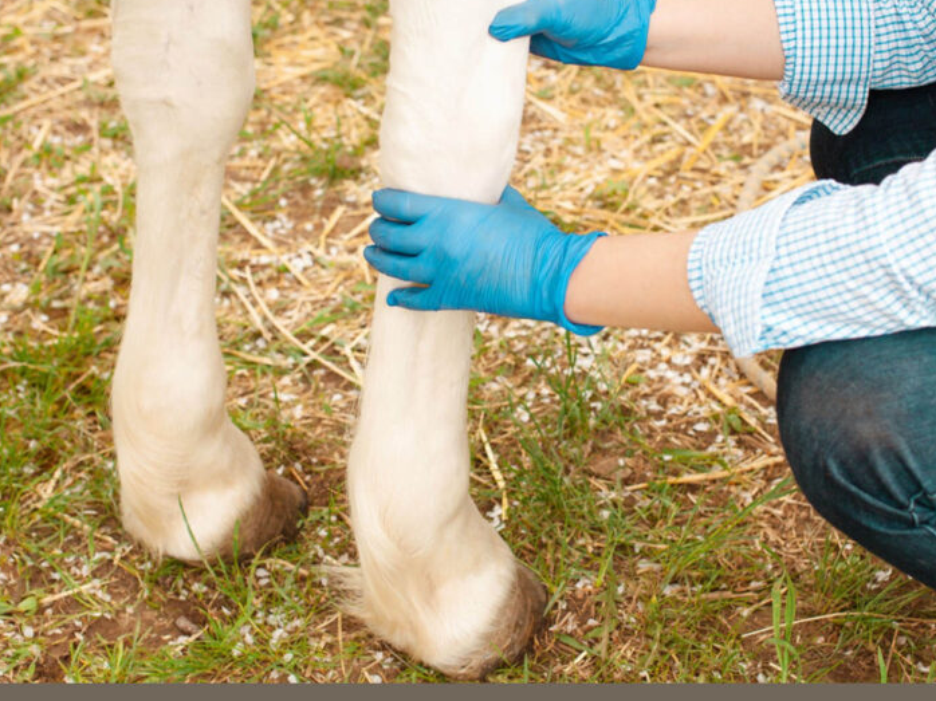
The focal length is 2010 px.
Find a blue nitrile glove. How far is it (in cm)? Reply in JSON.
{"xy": [474, 255], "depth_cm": 147.0}
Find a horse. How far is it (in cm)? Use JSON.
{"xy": [177, 213], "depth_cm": 158.3}
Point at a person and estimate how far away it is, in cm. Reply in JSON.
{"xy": [853, 240], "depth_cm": 136.4}
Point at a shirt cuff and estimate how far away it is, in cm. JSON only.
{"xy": [826, 34], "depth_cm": 162.0}
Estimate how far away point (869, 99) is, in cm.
168.2
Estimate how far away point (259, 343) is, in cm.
199.2
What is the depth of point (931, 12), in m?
1.605
